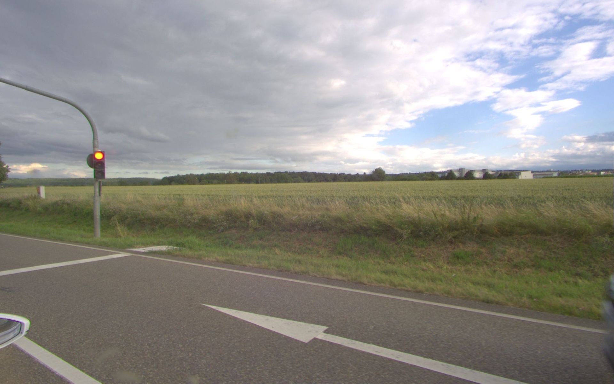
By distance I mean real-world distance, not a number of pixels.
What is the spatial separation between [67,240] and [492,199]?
57.0 ft

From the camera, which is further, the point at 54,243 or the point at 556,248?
the point at 54,243

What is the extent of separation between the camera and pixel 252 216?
506 inches

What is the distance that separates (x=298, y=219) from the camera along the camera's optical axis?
39.1 feet

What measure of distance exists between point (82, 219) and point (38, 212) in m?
8.32

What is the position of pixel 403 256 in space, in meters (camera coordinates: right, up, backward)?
(2.65, -1.55, -8.71)

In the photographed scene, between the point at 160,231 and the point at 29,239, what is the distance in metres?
4.59

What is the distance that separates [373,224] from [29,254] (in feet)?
32.6

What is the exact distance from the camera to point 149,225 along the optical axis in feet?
52.4

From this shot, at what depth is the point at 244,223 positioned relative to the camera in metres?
13.0

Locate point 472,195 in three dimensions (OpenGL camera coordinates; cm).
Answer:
(806, 13, -1533)

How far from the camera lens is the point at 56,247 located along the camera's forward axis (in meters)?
9.97

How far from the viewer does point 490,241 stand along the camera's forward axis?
838cm

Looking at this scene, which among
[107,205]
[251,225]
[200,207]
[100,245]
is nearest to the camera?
[100,245]

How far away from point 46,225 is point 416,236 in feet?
67.0

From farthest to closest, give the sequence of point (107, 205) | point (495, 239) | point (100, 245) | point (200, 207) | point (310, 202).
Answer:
point (107, 205) → point (310, 202) → point (200, 207) → point (100, 245) → point (495, 239)

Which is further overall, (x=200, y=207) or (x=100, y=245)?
(x=200, y=207)

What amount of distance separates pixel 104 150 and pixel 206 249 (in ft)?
23.2

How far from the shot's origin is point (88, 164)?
41.5 feet

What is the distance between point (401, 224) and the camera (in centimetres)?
959

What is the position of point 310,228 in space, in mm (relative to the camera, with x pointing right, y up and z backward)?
(130, -1061, -11263)

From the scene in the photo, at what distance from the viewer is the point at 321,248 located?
33.4 feet

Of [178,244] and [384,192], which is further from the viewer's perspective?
[384,192]
